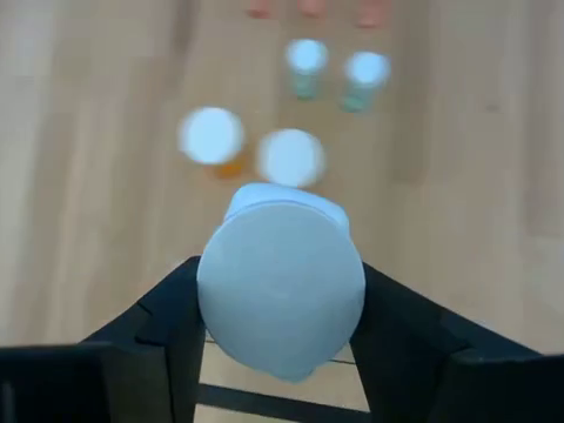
would the small white bottle at (307,51) be more than 0.05 m across
(Y/N) Answer: N
Measure the straight-line distance from the small white bottle at (307,51) to the white cap at (210,131). Answer: The direct distance between the small white bottle at (307,51) and the white cap at (210,131) works out to 0.098 m.
